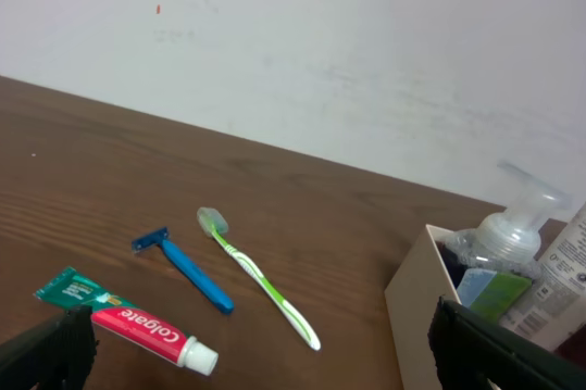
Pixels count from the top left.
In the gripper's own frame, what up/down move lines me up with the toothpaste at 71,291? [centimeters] Down: 11.2 cm
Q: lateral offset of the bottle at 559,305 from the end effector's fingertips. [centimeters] Right: 24.6 cm
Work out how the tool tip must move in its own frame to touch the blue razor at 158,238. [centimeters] Left: 9.5 cm, down: 11.6 cm and forward: 22.0 cm
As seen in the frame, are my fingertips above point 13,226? No
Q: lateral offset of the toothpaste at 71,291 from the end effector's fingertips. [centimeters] Left: 14.2 cm
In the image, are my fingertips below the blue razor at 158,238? Yes
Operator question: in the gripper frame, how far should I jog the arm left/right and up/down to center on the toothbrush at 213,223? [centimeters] Left: 4.5 cm and down: 12.0 cm
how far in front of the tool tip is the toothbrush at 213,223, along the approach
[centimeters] About 25.6 cm
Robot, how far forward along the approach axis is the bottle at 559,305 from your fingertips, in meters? About 0.145 m
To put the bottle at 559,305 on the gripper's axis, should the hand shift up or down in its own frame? Down
